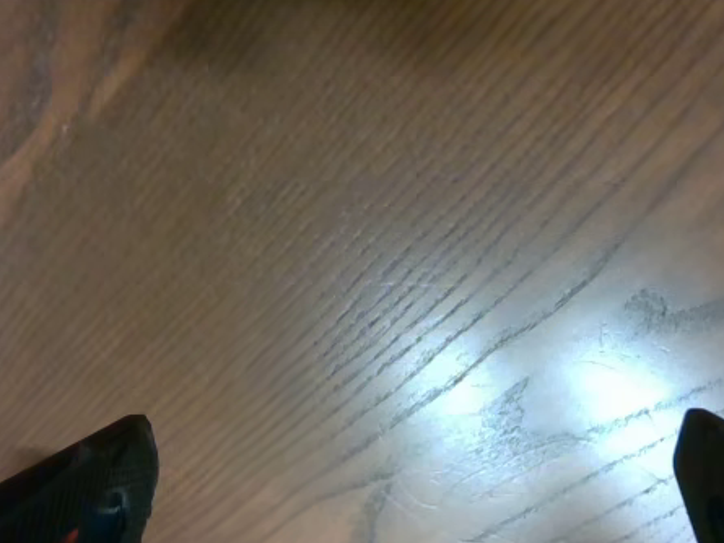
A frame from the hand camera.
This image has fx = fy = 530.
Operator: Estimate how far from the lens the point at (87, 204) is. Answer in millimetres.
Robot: 205 millimetres
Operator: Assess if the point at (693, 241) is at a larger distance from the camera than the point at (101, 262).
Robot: no
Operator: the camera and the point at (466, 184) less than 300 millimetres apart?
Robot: yes
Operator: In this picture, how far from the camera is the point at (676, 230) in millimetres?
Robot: 176 millimetres
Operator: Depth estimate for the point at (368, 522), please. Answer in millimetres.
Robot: 237 millimetres
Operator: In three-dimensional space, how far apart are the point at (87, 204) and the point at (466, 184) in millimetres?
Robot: 140 millimetres
